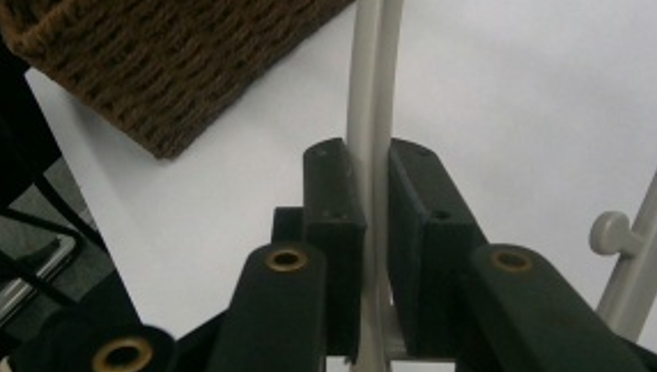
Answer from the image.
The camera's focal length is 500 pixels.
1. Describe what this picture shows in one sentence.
A black two-fingered gripper has a pale, slender rod between its fingers above a white surface, with a brown woven basket at the upper left and another pale rod with a rounded knob at the right.
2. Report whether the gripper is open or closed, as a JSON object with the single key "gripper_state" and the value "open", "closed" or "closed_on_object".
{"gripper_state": "closed_on_object"}
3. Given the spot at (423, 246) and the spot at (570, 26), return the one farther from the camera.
the spot at (570, 26)
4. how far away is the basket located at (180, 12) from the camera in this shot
10.9 in
